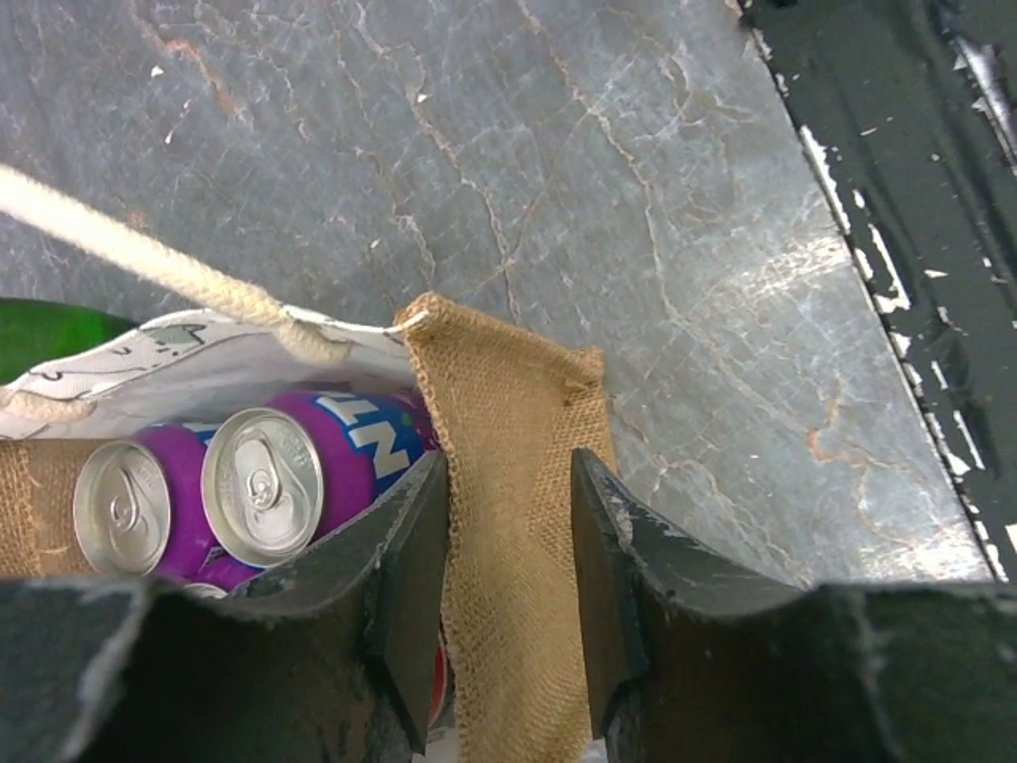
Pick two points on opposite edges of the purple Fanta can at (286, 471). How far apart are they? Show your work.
Real size: about 8.8 cm
Edges: (209, 519), (412, 394)
Size in pixels = sqrt((412 - 209)^2 + (519 - 394)^2) = 238 px
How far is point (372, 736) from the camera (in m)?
0.072
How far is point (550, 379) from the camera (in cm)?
24.2
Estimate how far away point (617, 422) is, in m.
0.279
